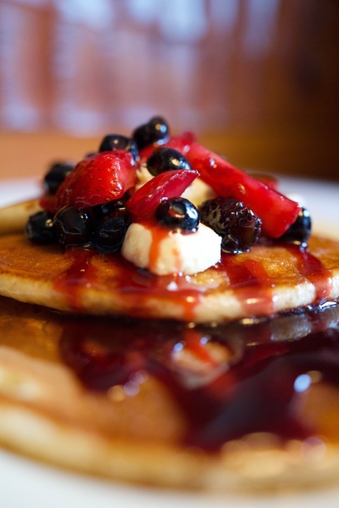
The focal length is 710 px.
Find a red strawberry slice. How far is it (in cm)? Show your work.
Pixel: (236, 185)
Opposite edges: (169, 140), (293, 221)
Apparent size = sqrt((293 - 169)^2 + (221 - 140)^2) = 148 px
Physical size ≈ 4.2 cm
Distance from the camera = focal length * physical size / apparent size = 710 * 4.2 / 148 = 20.1 cm
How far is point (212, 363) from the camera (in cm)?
16.2
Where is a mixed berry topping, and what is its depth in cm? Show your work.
Pixel: (159, 199)
Opposite edges: (46, 190), (307, 212)
Apparent size = sqrt((307 - 46)^2 + (212 - 190)^2) = 262 px
Physical size ≈ 7.1 cm
Distance from the camera = focal length * physical size / apparent size = 710 * 7.1 / 262 = 19.2 cm
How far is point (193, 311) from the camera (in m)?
0.169
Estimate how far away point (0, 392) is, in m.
0.160
